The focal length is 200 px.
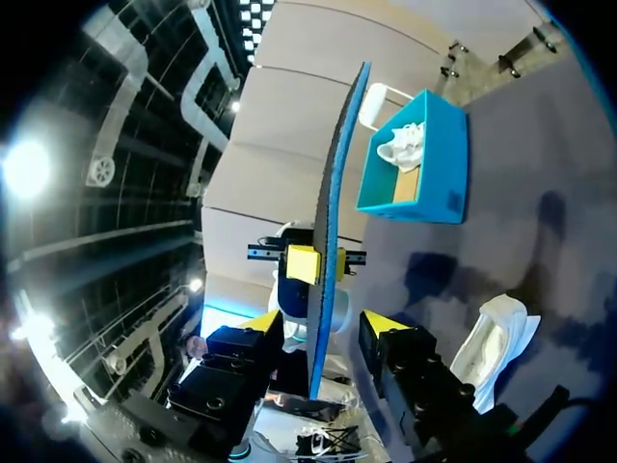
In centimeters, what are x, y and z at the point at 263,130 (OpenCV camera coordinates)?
(-54.2, -98.3, 163.7)

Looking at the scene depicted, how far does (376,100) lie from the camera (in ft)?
4.54

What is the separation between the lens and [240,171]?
162.1cm

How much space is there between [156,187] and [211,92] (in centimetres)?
287.9

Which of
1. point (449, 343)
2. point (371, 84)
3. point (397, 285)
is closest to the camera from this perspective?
point (449, 343)

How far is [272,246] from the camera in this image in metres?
0.22

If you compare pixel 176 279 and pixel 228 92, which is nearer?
pixel 228 92

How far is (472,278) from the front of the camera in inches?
12.44

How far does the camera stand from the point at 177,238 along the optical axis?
4828 mm

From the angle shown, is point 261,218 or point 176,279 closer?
point 261,218

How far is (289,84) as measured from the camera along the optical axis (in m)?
1.46

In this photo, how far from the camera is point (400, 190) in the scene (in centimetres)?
68.3

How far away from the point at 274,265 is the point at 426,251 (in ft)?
5.14

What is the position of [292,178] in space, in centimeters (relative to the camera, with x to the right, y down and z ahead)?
(-26.1, -51.1, 172.0)

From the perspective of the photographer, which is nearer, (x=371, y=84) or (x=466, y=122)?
(x=466, y=122)

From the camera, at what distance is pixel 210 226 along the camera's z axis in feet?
5.25

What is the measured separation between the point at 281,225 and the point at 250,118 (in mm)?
1062

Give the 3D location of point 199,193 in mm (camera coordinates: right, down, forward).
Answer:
(-3714, -1322, 5215)

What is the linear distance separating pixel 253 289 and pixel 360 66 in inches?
97.59

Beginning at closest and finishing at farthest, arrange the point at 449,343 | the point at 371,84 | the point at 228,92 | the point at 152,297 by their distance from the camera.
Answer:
the point at 449,343, the point at 371,84, the point at 152,297, the point at 228,92

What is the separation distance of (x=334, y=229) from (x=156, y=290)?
606.7 centimetres

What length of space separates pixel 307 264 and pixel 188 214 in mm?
6405

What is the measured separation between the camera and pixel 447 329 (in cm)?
34.0
